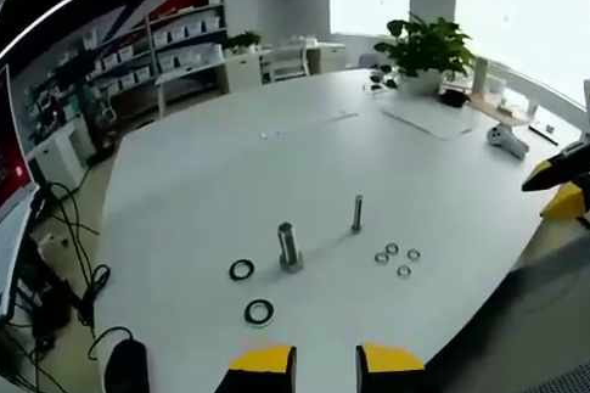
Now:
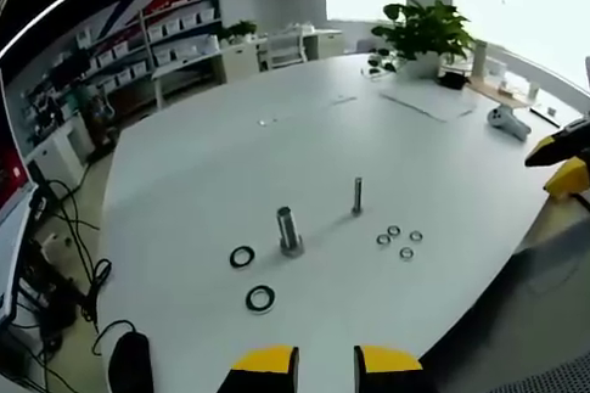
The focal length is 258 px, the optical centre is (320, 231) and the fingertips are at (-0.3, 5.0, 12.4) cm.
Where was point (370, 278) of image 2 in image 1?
[368, 294]
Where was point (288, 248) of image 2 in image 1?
[288, 263]
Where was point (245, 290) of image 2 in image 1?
[243, 303]
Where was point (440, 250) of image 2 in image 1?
[438, 268]
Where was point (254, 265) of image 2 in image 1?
[254, 279]
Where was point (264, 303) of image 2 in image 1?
[263, 317]
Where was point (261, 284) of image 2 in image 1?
[260, 298]
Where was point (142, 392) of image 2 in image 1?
out of view
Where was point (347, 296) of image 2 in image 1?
[345, 311]
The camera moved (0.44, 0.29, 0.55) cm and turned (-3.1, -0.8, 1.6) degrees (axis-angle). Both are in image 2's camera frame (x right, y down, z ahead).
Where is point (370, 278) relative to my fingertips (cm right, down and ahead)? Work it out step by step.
Same point in image 1: (368, 294)
Lens distortion: small
Corrected for the turn = (368, 294) rotated by (3.1, 0.8, -1.6) degrees = (373, 278)
Disparity in x = 373 - 370 = 3 px, too small to triangulate
Depth ≈ 30.5 cm
Right of the camera ≈ 6.0 cm
Down from the camera ≈ 5.7 cm
From the fingertips = (right, down, depth) - fingertips = (6.0, 5.7, 30.5) - (-0.3, 5.0, 12.4) = (6.3, 0.7, 18.1) cm
Between the fingers? no
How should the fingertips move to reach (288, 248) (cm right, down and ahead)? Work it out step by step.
Same point in image 1: (288, 263)
Lens distortion: small
Corrected for the turn = (288, 263) rotated by (3.1, 0.8, -1.6) degrees = (293, 250)
Disparity in x = 293 - 288 = 5 px, too small to triangulate
Depth ≈ 33.4 cm
Right of the camera = (x - centre x) × depth / focal length = (288 - 320) × 33.4 / 258 = -4.1 cm
Down from the camera = (y - centre y) × depth / focal length = (248 - 231) × 33.4 / 258 = 2.2 cm
From the fingertips = (right, down, depth) - fingertips = (-4.1, 2.2, 33.4) - (-0.3, 5.0, 12.4) = (-3.8, -2.8, 21.0) cm
Between the fingers? no
